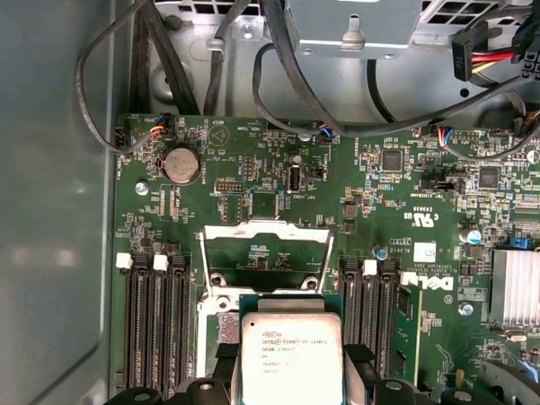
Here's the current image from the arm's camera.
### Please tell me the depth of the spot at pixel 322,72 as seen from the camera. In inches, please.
~8.7 in.

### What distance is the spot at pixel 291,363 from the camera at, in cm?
~13.3 cm.

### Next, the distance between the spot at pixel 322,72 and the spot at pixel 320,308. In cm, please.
~14.7 cm.

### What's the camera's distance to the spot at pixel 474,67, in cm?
~17.7 cm.

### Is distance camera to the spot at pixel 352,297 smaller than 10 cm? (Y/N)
N.

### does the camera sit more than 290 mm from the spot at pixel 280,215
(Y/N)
N.

